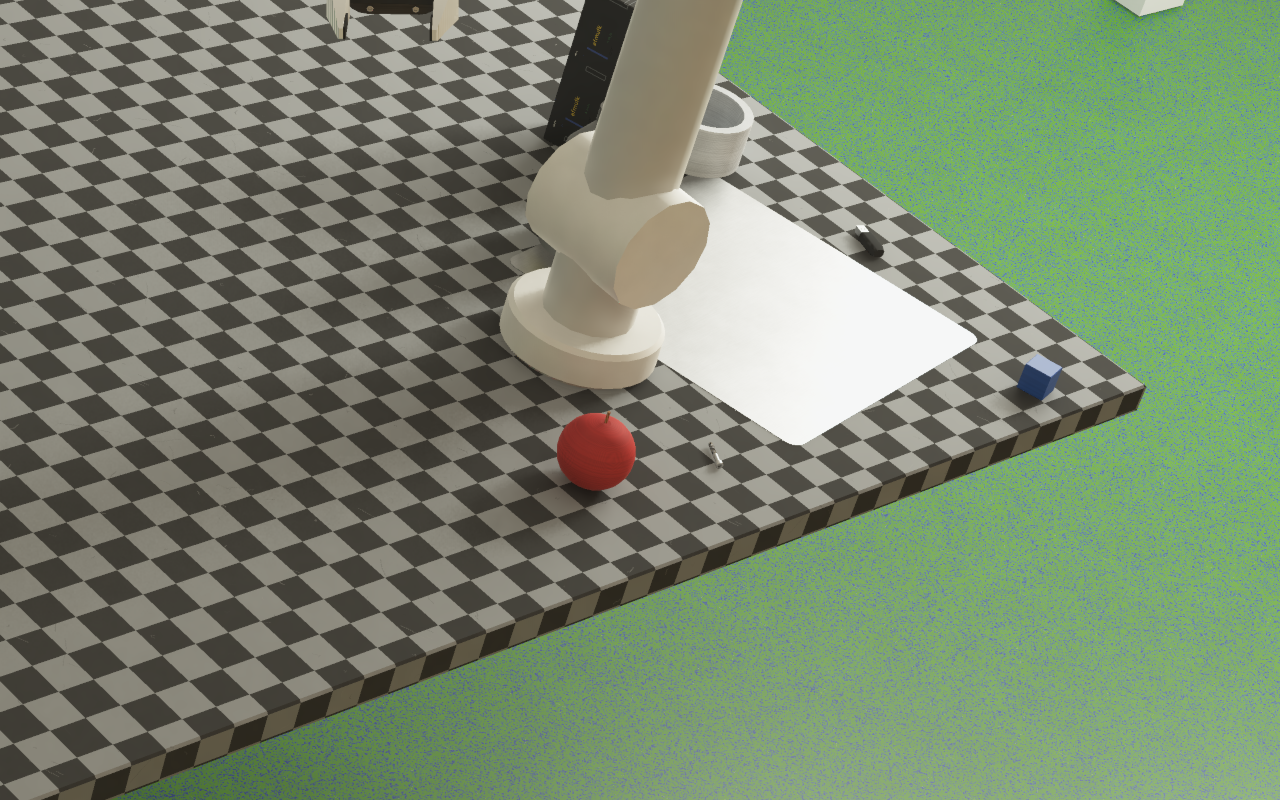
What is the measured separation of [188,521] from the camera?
2680mm

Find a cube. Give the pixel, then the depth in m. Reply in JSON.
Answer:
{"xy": [1039, 377], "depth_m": 3.155}

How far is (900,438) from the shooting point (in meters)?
3.048

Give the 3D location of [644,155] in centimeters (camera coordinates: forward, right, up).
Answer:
(288.6, 0.4, 19.2)

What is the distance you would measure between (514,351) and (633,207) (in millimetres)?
170

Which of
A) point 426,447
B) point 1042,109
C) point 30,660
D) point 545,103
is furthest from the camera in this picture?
point 1042,109

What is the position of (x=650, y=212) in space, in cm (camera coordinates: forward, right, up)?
(289.6, 0.8, 14.8)

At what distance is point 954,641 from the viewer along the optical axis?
3.986 metres

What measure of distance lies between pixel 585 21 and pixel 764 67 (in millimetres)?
1776

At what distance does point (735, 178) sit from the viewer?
10.957ft

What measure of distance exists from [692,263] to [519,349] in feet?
0.513

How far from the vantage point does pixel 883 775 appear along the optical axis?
375.2 centimetres

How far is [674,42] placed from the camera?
9.298ft

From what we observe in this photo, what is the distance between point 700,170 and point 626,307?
0.375 m

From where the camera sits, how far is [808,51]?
5.069 m

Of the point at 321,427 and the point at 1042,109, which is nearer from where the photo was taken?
the point at 321,427

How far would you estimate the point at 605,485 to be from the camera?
283.8cm

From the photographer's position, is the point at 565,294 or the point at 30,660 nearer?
the point at 30,660
